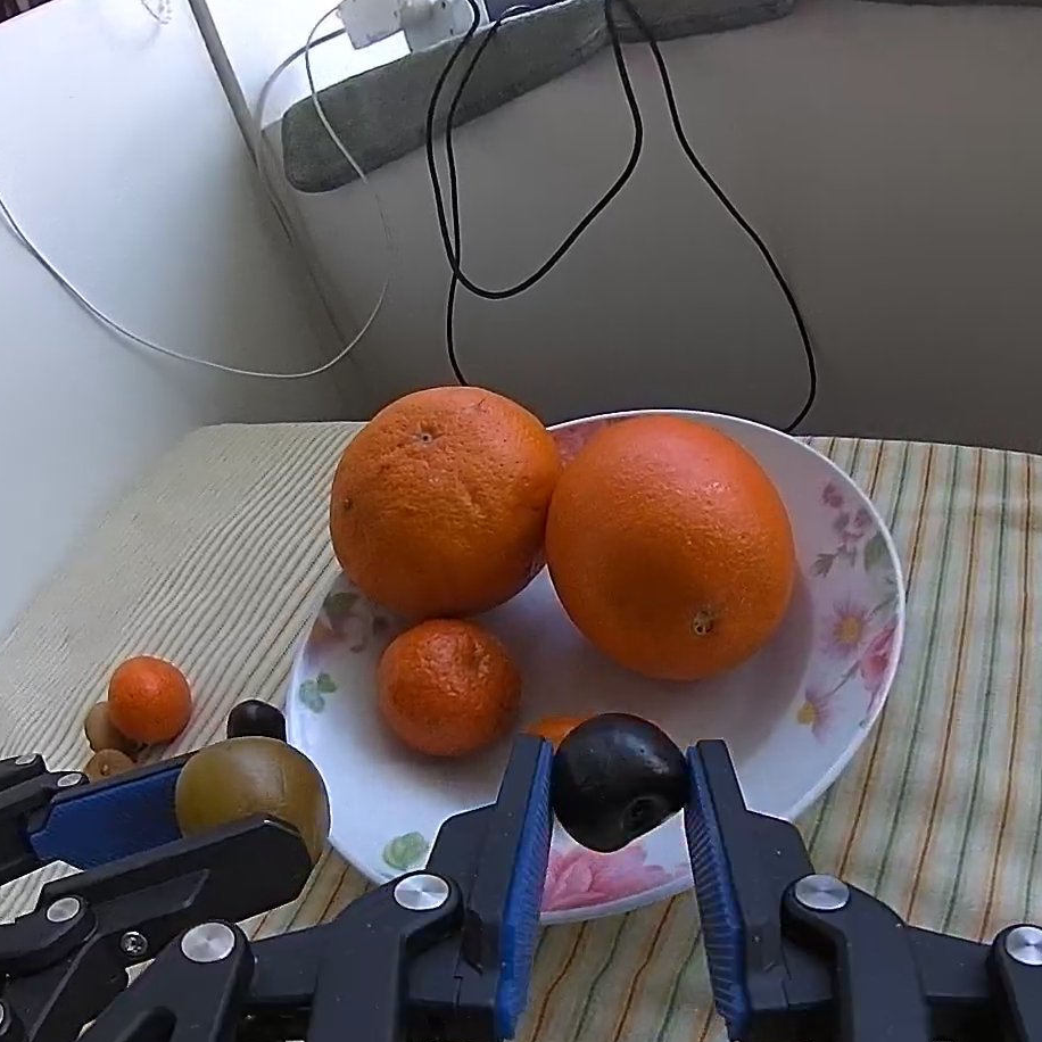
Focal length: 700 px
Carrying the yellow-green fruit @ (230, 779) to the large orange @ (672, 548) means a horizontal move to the right in the frame.
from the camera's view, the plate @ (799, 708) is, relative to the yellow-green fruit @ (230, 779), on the right.
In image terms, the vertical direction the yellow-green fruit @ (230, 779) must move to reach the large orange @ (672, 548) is up.
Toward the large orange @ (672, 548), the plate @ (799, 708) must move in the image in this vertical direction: up.
